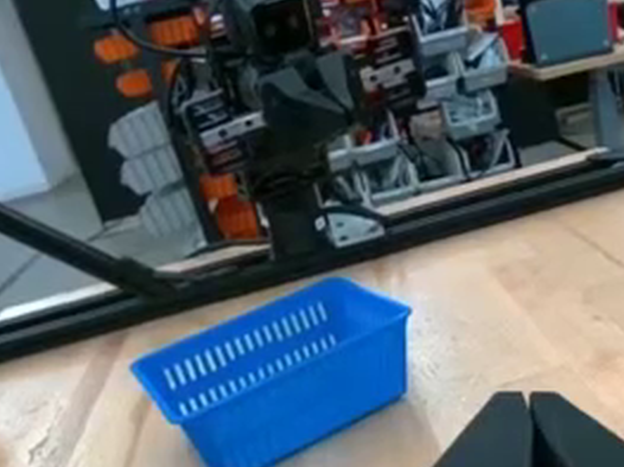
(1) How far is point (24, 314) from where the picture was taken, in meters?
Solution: approx. 0.84 meters
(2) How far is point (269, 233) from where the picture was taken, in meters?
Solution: approx. 0.78 meters
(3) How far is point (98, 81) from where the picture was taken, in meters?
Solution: approx. 3.68 meters
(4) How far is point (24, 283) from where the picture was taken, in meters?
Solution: approx. 3.56 meters
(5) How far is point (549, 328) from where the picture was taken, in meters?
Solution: approx. 0.51 meters
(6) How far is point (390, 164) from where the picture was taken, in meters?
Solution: approx. 2.29 meters
